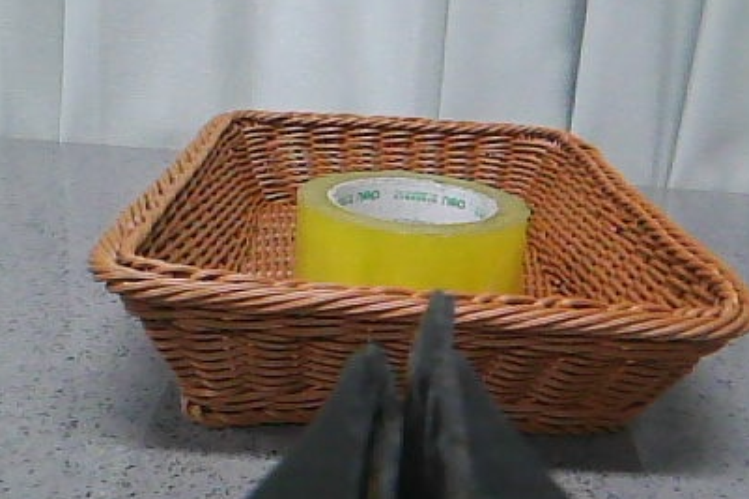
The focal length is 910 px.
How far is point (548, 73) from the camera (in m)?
0.785
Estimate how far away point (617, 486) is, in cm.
32.9
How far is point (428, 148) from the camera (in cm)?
62.2
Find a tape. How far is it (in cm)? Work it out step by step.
Pixel: (411, 228)
Edges: (297, 223), (525, 239)
Span in the image = sqrt((525 - 297)**2 + (239 - 223)**2) = 229 px
True span ~ 10.3 cm
Distance from the camera = focal length * true span / span in the image = 910 * 10.3 / 229 = 40.9 cm
